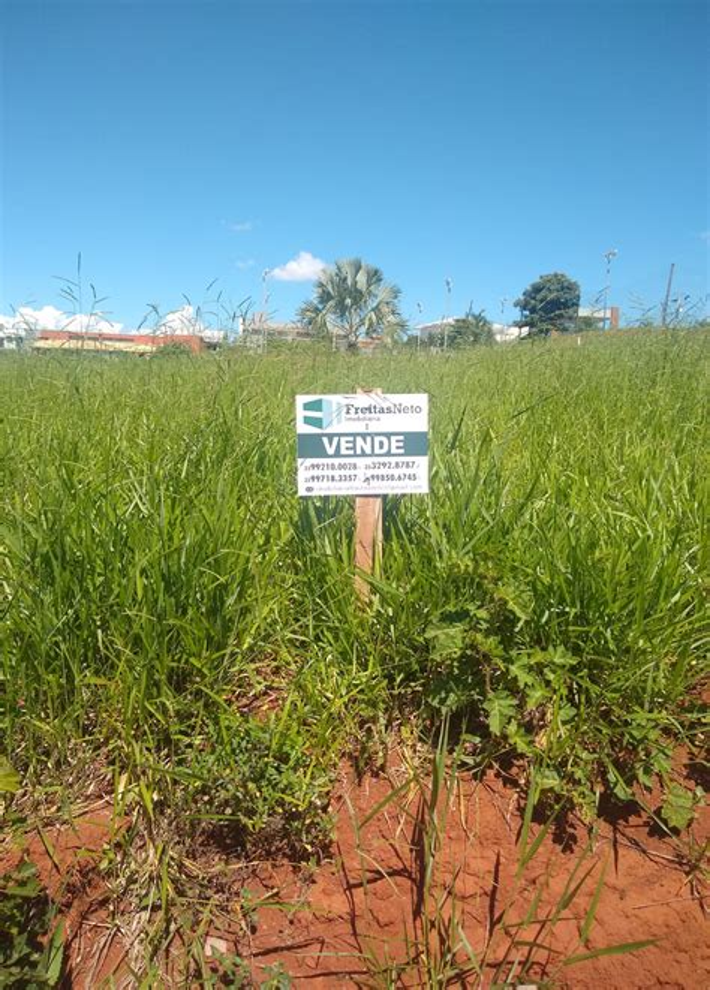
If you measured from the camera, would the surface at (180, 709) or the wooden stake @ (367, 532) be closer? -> the surface at (180, 709)
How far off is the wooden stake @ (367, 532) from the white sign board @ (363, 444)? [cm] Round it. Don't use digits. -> forty-one centimetres
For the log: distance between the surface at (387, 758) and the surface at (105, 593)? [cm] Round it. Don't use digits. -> one hundred thirty centimetres
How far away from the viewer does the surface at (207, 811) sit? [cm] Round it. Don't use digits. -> two hundred twenty-six centimetres
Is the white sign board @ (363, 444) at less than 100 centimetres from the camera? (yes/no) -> no
